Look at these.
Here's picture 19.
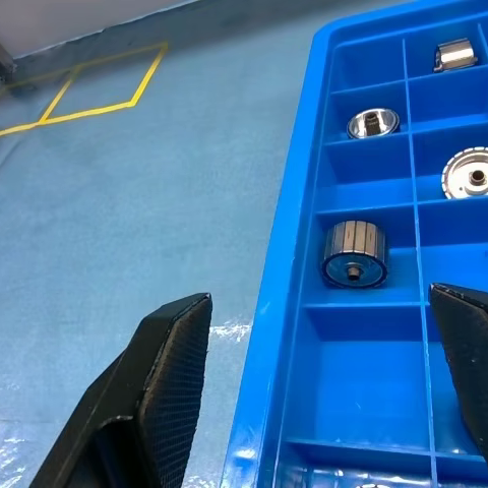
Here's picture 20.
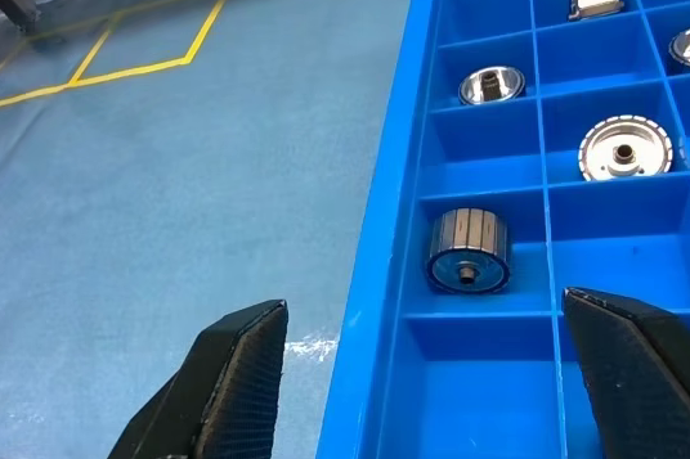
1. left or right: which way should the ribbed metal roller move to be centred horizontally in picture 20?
left
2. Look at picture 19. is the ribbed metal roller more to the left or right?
right
